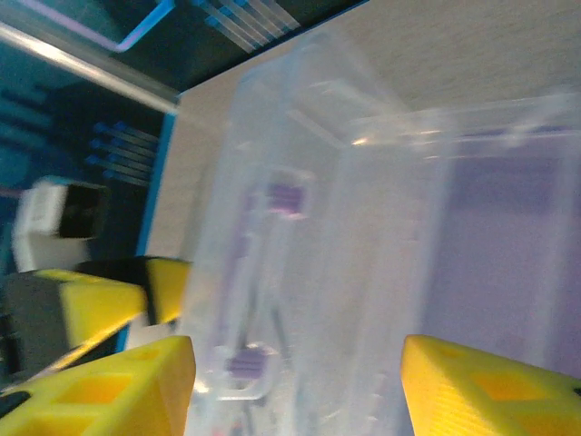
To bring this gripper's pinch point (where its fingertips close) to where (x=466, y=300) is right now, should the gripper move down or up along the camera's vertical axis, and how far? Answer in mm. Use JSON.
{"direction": "down", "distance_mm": 31}

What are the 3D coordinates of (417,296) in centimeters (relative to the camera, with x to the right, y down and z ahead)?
(11.5, 6.9, 32.6)

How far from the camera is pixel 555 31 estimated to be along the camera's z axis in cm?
29.2

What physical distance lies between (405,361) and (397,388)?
0.875 feet

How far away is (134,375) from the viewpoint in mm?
69

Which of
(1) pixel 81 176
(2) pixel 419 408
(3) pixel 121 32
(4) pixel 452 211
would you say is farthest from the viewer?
(1) pixel 81 176

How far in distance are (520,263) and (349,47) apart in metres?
0.333

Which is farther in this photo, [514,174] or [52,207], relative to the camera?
[514,174]

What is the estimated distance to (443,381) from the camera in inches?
2.71

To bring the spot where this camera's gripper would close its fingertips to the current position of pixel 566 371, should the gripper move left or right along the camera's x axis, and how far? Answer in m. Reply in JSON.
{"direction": "right", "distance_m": 0.187}

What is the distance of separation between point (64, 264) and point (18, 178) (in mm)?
548

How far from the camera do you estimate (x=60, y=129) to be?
0.713 meters

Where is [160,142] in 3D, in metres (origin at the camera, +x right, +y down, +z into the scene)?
(-0.316, -0.191, 0.850)

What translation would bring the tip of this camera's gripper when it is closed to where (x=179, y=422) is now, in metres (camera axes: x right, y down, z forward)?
(-0.028, 0.013, -0.009)

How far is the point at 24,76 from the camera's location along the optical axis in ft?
2.201

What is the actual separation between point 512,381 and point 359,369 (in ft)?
1.005

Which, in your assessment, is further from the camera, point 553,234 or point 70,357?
point 553,234

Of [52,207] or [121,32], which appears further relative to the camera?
[121,32]

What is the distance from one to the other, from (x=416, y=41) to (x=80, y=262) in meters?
0.394

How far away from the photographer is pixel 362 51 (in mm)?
439

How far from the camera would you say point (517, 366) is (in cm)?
7.0

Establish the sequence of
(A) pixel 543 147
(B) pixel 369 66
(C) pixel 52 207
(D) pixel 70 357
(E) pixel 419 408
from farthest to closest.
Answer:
(B) pixel 369 66 > (A) pixel 543 147 > (C) pixel 52 207 > (D) pixel 70 357 > (E) pixel 419 408

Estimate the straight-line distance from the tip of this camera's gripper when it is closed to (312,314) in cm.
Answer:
32.1

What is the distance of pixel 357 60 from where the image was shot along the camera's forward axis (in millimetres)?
443

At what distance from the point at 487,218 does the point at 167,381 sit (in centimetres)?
29.6

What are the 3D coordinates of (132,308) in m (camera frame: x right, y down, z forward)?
(-0.091, 0.049, 0.201)

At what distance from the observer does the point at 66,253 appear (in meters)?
0.265
